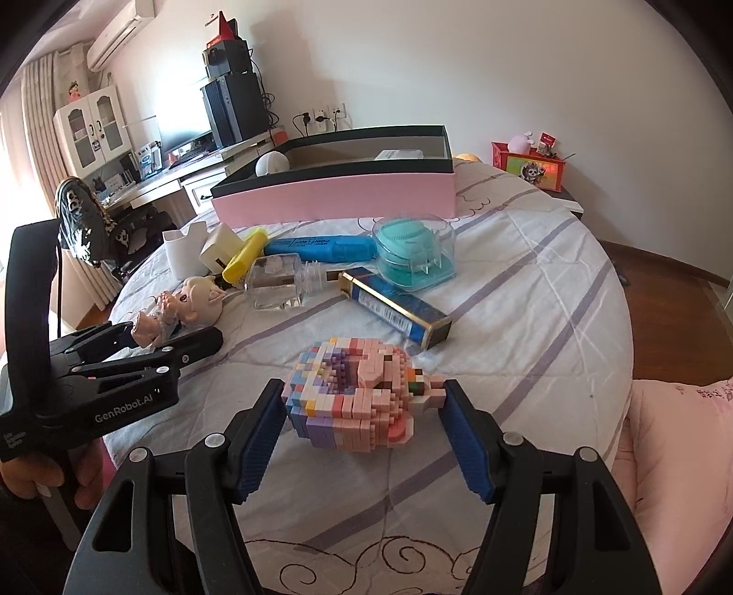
**Estimate depth: the spot at pixel (374, 430).
(a) 3.2 centimeters (b) 5.4 centimeters (c) 9.3 centimeters (d) 1.9 centimeters**
c

**Could you estimate how far the spot at pixel (338, 334) is from the camera?
(a) 16.9 centimeters (b) 31.3 centimeters**
a

**The spot at pixel (128, 248) closer than the spot at pixel (201, 113)?
(a) Yes (b) No**
b

